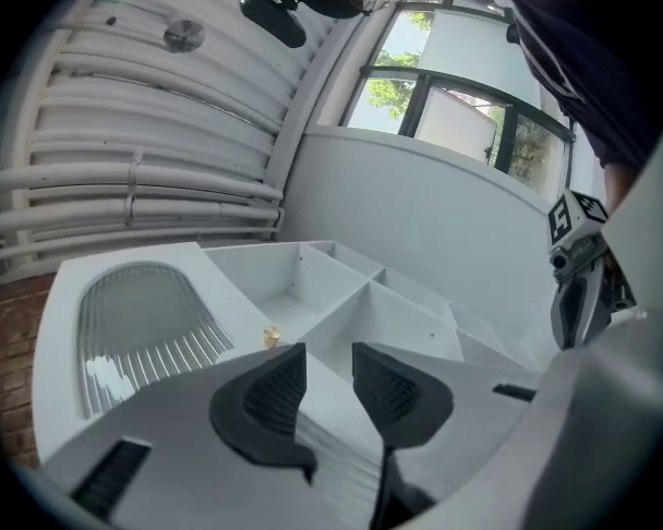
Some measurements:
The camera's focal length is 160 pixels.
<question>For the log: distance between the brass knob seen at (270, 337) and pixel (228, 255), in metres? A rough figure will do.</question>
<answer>Around 0.34 m</answer>
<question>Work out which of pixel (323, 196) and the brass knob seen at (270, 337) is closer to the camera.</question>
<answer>The brass knob seen at (270, 337)</answer>
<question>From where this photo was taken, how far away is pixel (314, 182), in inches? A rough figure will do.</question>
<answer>Around 50 in</answer>
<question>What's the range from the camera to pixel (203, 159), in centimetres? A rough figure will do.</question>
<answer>Around 88 cm</answer>
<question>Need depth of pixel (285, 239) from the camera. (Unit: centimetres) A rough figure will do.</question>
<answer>Around 149 cm</answer>
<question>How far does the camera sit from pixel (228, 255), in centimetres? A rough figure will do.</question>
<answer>Around 41 cm</answer>
